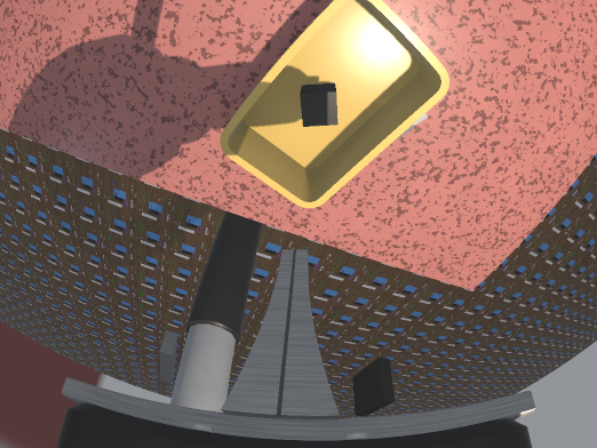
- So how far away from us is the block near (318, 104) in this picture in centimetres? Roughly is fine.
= 22
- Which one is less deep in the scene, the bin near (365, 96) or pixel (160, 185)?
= bin near (365, 96)
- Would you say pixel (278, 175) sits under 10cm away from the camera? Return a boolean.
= false
